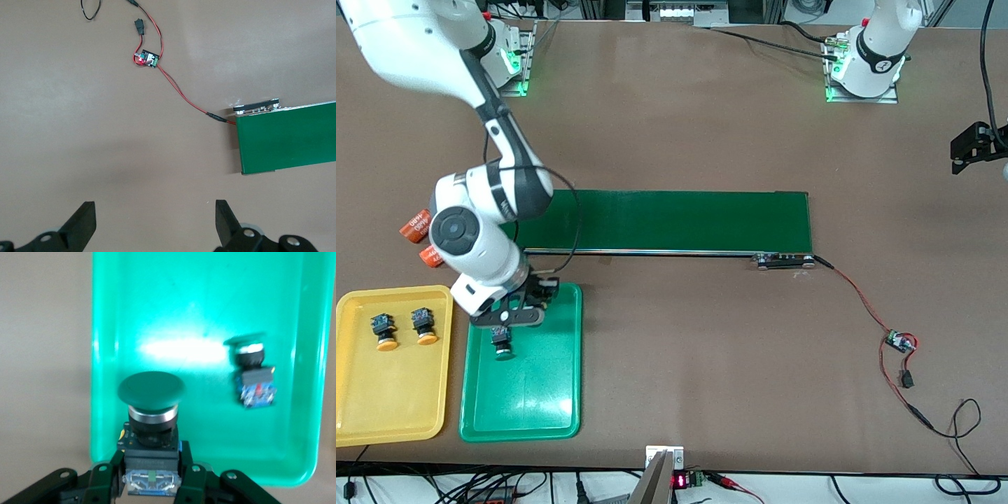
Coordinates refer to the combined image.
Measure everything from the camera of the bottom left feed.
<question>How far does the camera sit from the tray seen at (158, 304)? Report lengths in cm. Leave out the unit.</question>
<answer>24.2</answer>
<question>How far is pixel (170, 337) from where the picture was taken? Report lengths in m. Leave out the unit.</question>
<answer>0.244</answer>
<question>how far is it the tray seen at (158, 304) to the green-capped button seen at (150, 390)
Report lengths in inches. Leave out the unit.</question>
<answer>6.0</answer>
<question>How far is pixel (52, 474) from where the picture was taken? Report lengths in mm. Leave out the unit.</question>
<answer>109</answer>
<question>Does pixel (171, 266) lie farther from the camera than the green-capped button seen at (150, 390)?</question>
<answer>Yep</answer>
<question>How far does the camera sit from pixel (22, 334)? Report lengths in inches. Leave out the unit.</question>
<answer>9.9</answer>
